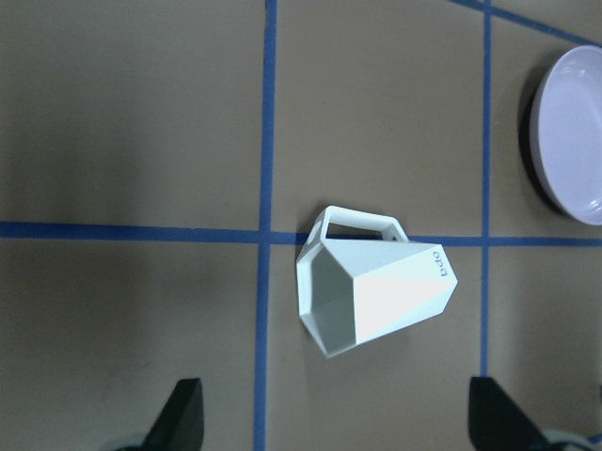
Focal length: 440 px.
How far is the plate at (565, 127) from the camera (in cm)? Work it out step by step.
Physical size ~ 18.7 cm
Edge pixels: (565, 54), (565, 211)
Size in pixels = 211 - 54 = 157 px
Distance = focal length * physical size / size in pixels = 440 * 18.7 / 157 = 52.4 cm
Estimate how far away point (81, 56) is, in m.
0.288
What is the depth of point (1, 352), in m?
0.266
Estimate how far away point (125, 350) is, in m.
0.302
